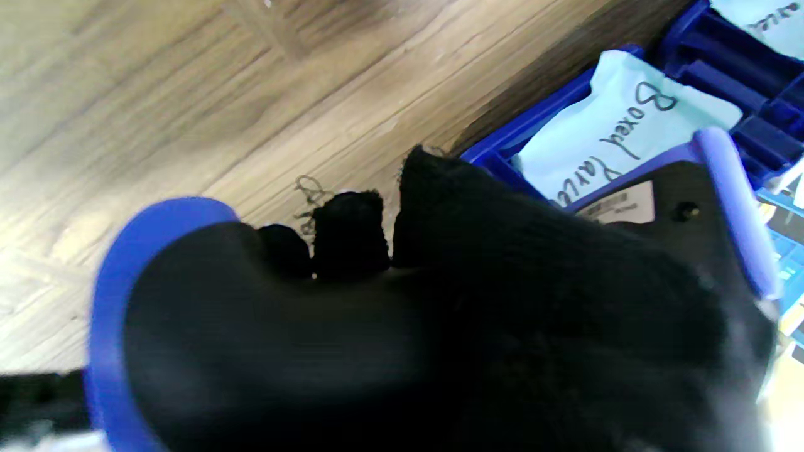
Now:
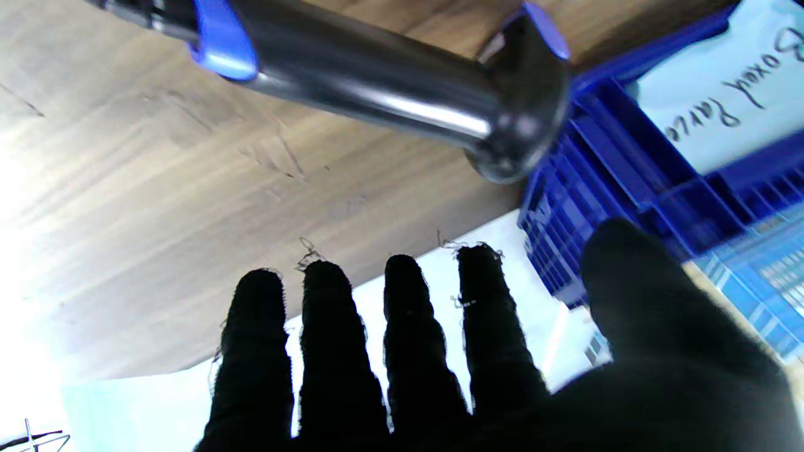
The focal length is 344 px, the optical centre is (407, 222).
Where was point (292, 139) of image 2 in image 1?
hidden
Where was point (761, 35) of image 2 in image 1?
[622, 91]
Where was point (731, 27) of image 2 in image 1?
[594, 89]
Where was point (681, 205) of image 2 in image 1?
hidden
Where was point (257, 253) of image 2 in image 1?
hidden
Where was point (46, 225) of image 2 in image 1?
out of view
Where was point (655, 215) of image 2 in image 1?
hidden
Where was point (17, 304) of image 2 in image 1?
out of view
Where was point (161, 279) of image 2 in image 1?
out of view
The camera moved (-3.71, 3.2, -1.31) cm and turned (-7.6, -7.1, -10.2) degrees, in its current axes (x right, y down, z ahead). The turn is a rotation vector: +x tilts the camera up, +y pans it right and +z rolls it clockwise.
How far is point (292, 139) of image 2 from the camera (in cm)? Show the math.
In image 1: hidden, so can't triangulate
Depth ~ 19.6 cm
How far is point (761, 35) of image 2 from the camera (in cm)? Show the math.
In image 1: (622, 91)
Lens distortion: too large to triangulate
Depth ~ 21.8 cm
